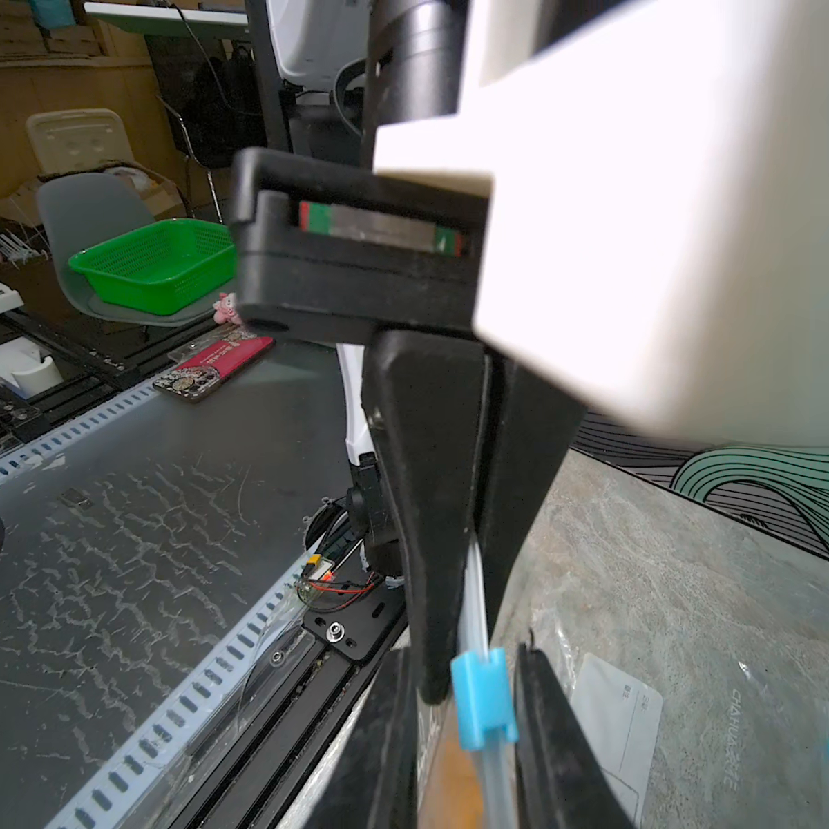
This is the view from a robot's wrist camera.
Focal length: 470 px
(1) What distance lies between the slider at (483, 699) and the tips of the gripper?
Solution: The fingertips are 0.007 m from the slider at (483, 699).
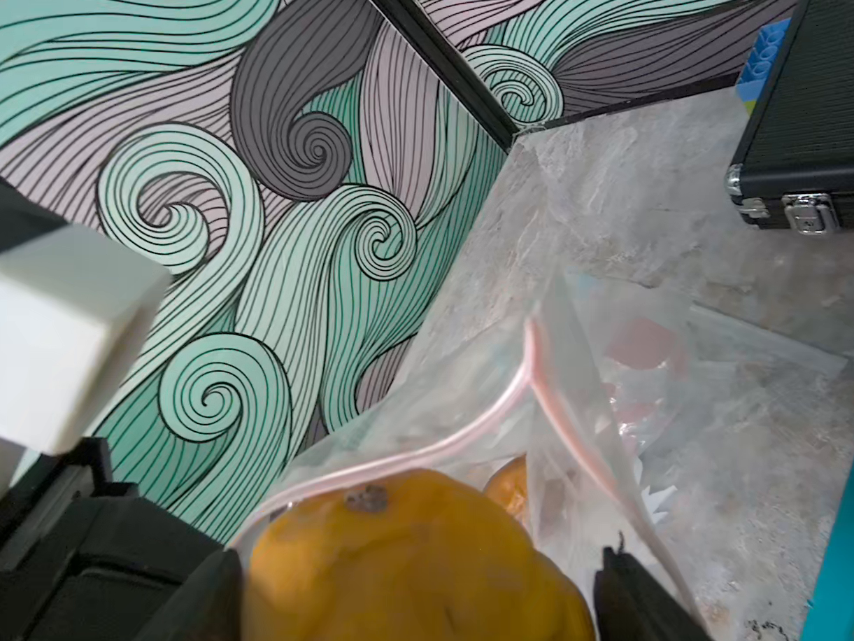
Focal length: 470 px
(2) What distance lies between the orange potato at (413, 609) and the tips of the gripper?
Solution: The fingertips are 0.023 m from the orange potato at (413, 609).
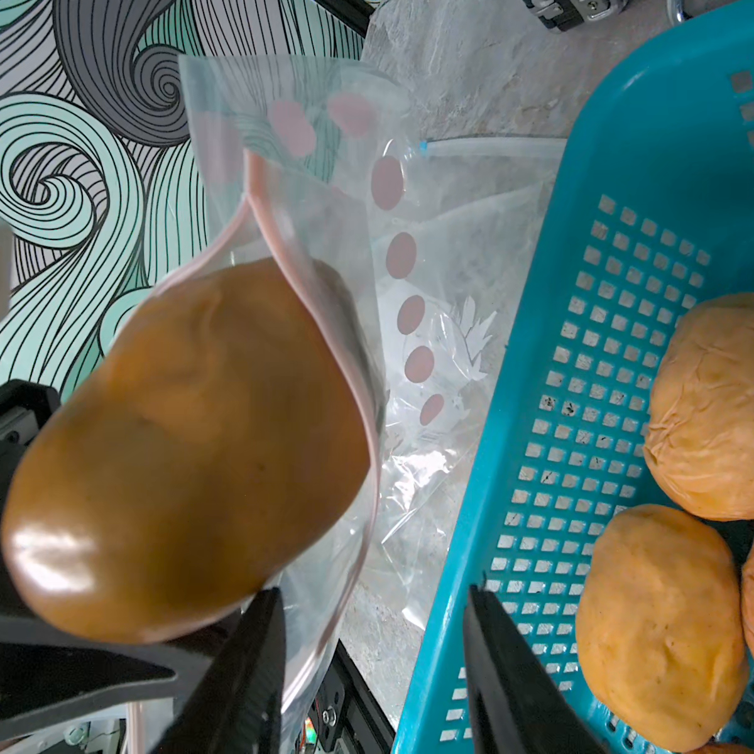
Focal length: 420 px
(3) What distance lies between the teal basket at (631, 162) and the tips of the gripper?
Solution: The fingertips are 0.201 m from the teal basket at (631, 162).
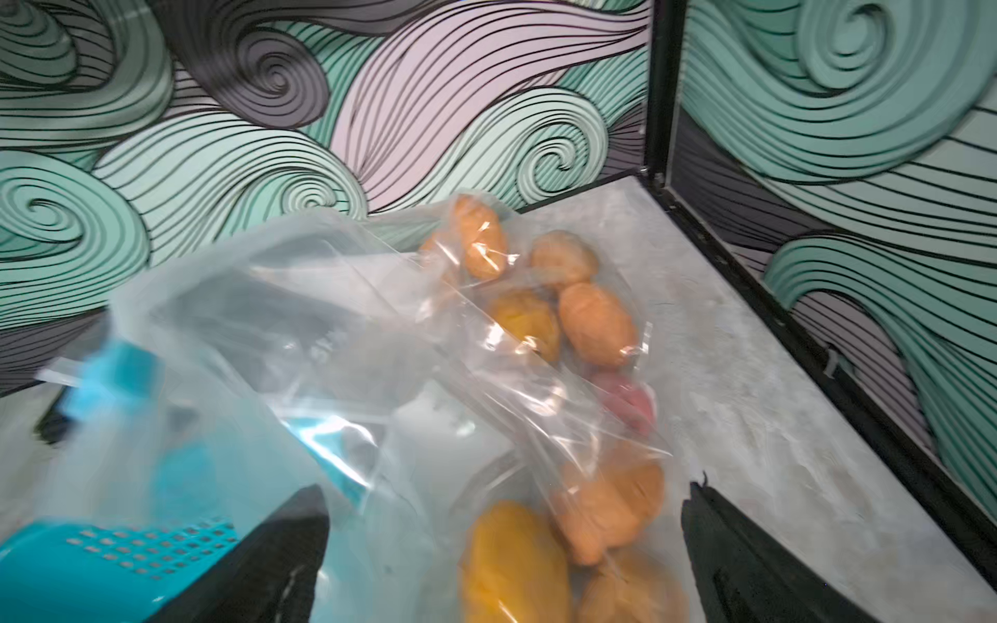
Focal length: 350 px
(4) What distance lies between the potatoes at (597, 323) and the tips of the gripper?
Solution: The fingertips are 0.228 m from the potatoes at (597, 323).
